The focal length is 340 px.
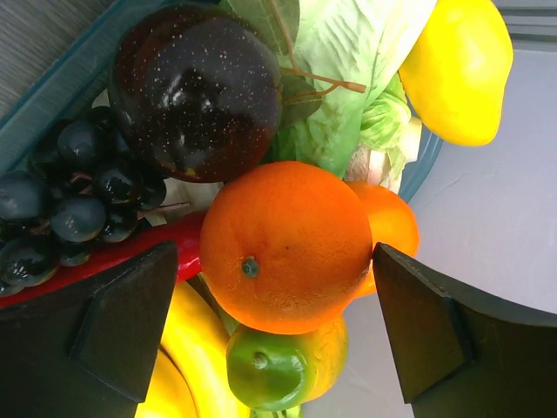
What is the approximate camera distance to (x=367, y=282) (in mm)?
218

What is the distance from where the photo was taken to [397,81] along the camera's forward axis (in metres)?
0.217

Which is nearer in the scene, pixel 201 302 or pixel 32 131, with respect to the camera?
pixel 32 131

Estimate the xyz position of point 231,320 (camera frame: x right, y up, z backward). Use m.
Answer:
(-0.029, -0.066, -0.203)

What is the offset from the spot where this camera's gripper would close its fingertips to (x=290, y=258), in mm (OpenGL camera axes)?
(7, 0, 26)

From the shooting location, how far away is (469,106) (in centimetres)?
21.6

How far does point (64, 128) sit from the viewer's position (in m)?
0.129

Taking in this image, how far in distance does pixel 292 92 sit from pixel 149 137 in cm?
7.0

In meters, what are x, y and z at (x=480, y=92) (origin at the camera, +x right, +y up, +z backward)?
(0.123, 0.071, -0.207)

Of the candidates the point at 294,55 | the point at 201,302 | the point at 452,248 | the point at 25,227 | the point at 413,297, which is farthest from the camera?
the point at 452,248

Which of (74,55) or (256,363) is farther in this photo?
(256,363)

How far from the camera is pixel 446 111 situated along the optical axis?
0.225 metres

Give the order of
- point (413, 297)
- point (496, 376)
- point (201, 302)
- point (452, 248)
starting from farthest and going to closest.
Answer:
point (452, 248), point (201, 302), point (413, 297), point (496, 376)

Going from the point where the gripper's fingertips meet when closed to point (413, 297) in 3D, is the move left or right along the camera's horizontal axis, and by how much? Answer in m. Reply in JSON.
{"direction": "right", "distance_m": 0.043}

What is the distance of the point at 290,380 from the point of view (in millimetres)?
156

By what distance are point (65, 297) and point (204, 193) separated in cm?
11.3

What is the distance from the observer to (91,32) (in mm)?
120

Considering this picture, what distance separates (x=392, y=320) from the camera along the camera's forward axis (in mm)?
122

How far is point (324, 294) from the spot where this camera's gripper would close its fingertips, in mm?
33

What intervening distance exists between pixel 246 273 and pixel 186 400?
0.359ft

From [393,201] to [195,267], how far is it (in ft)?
0.402

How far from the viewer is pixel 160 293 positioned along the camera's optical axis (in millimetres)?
127

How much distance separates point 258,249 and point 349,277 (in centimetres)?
3.6

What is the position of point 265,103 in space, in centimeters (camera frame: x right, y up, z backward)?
(-0.6, 3.9, -12.6)

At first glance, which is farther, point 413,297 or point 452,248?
point 452,248

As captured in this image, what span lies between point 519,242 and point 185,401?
0.848 ft

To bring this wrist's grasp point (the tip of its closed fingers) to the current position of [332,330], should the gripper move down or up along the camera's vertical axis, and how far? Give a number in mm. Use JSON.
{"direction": "down", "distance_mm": 50}
